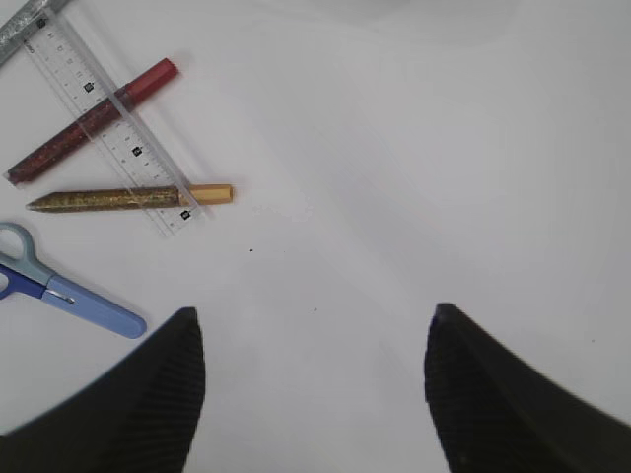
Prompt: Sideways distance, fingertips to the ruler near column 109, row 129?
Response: left by 12.7 centimetres

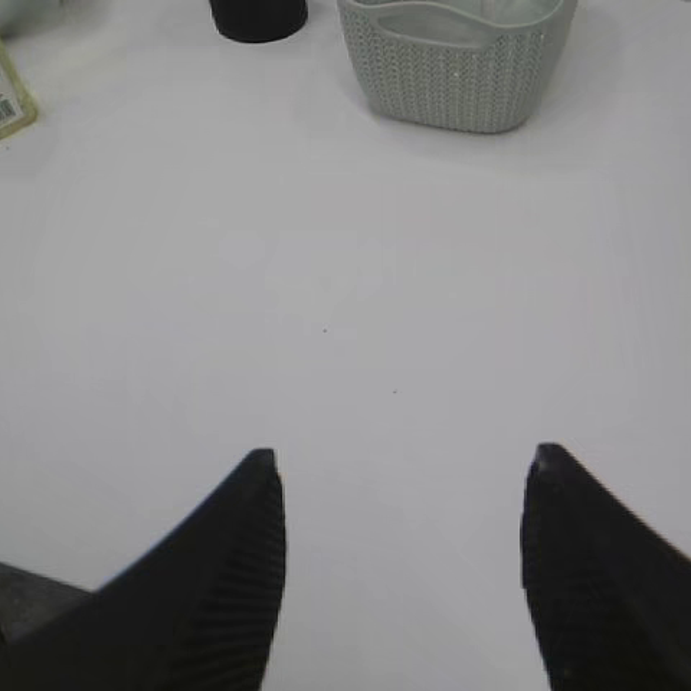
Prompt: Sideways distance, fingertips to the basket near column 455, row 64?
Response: right by 4.3 centimetres

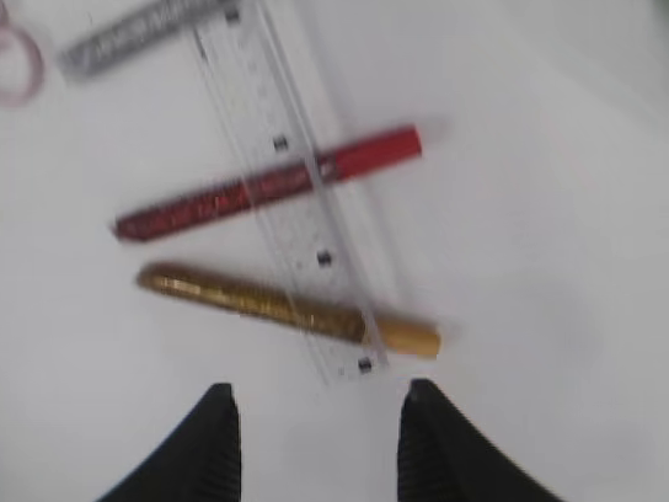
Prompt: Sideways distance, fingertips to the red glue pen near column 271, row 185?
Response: left by 1.5 centimetres

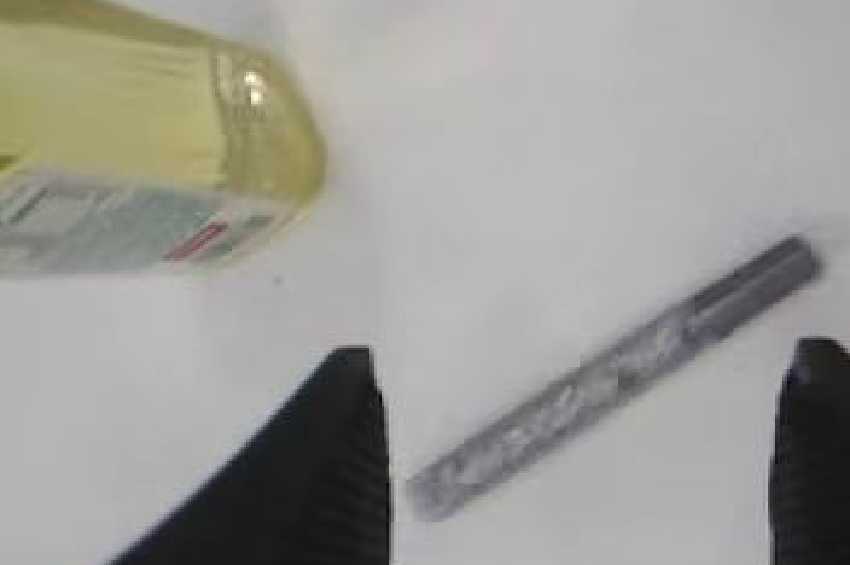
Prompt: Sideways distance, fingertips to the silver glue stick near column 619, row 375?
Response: right by 1.4 centimetres

